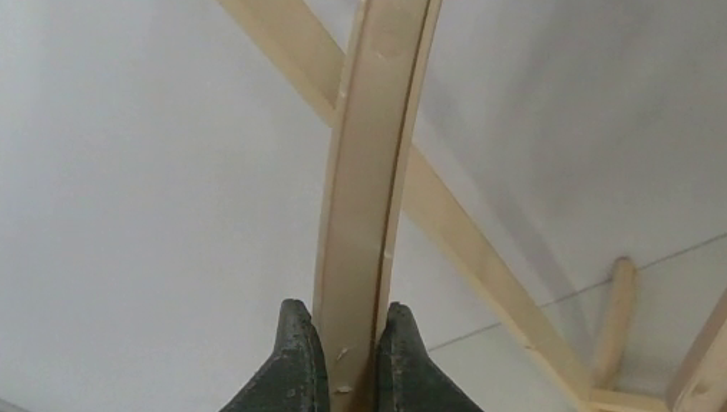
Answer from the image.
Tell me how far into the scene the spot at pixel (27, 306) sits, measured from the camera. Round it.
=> Approx. 22 inches.
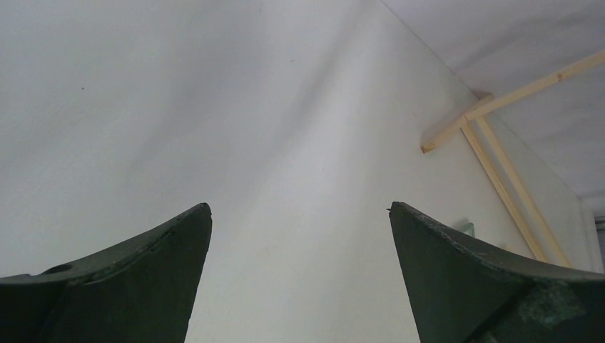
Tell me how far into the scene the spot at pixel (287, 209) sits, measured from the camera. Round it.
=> Approx. 12 inches.
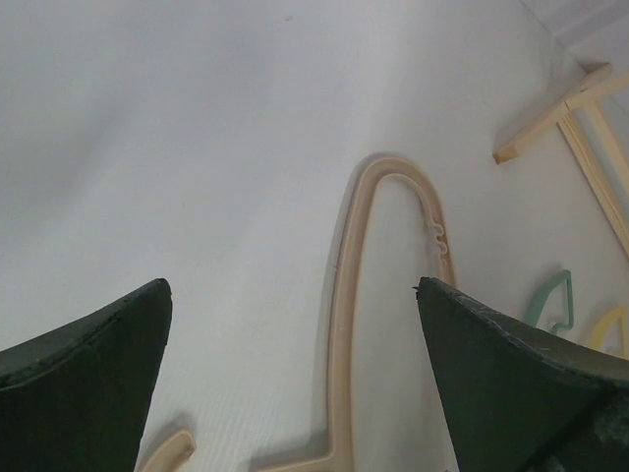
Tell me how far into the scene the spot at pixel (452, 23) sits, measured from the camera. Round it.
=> Approx. 17 inches.
